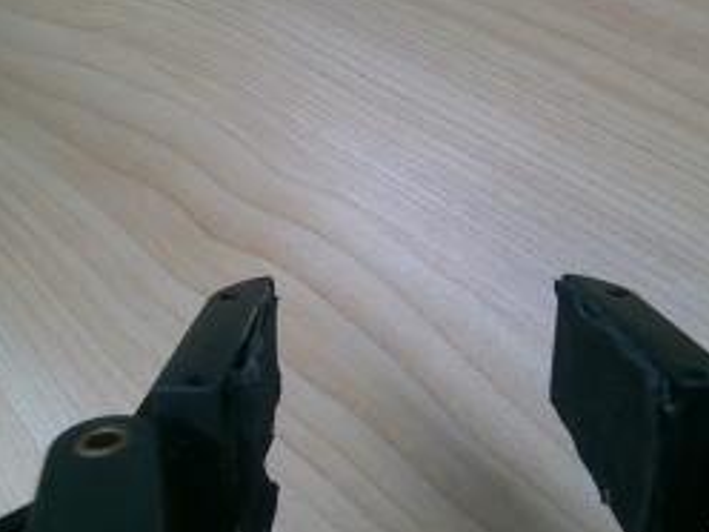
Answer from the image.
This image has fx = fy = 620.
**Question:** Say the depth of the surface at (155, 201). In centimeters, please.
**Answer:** 19.1

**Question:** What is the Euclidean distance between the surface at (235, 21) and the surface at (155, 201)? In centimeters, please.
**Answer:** 8.0

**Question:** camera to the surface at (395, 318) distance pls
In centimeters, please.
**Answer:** 15.7

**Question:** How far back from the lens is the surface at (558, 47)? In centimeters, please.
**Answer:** 19.2

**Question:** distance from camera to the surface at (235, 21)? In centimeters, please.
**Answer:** 22.7

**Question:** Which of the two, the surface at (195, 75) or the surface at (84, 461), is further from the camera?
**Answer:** surface at (195, 75)

